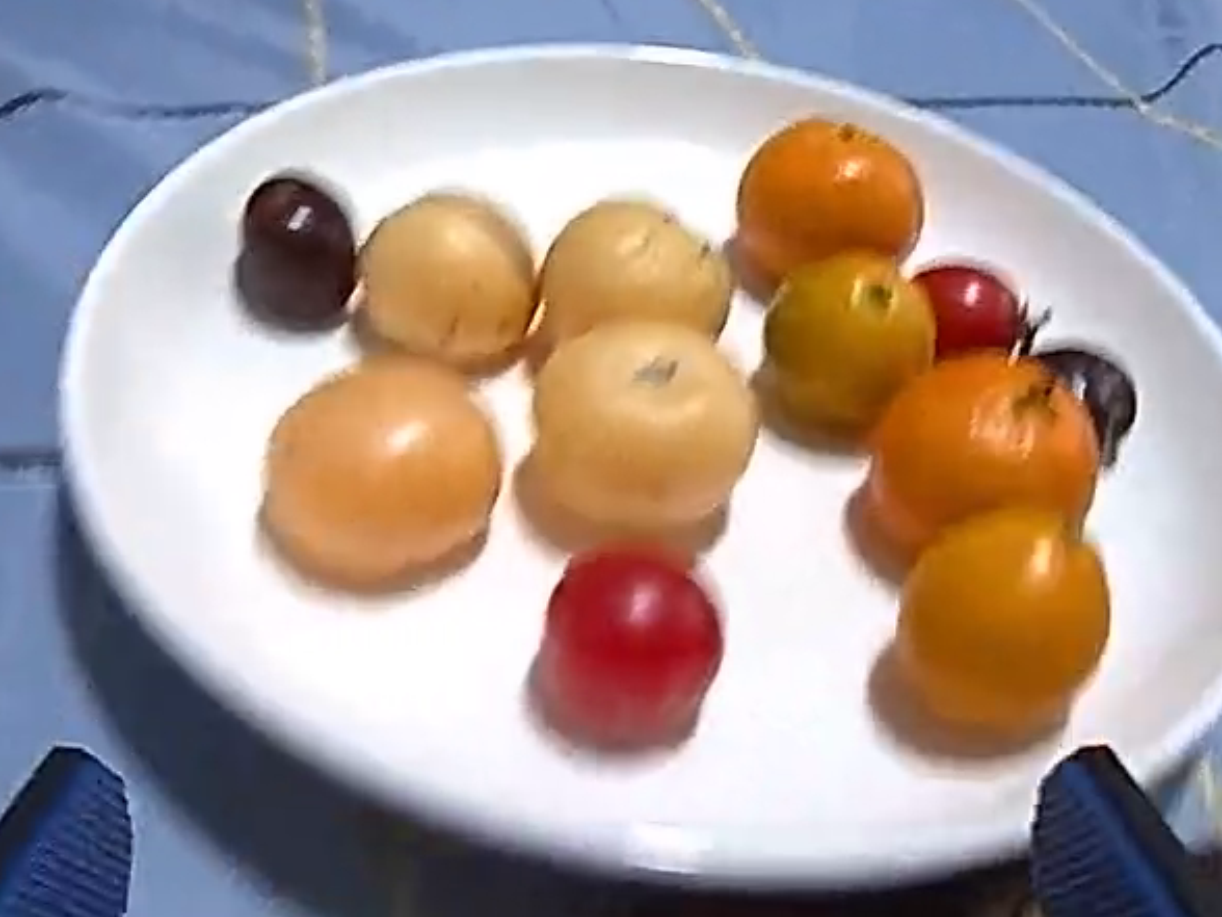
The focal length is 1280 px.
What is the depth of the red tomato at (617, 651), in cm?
20.9
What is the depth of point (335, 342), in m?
0.289
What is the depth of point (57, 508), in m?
0.256
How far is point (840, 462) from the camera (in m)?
0.277
